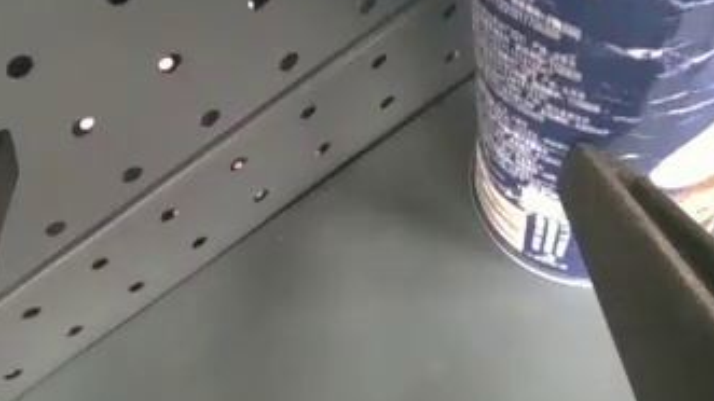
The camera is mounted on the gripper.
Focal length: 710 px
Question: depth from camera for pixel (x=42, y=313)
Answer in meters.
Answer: 0.200 m

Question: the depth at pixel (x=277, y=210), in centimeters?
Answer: 24.3 cm

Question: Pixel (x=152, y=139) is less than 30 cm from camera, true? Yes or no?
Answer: Yes

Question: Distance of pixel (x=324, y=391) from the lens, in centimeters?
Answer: 21.5 cm

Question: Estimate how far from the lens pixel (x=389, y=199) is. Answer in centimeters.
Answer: 23.8 cm

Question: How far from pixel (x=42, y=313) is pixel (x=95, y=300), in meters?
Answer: 0.018 m

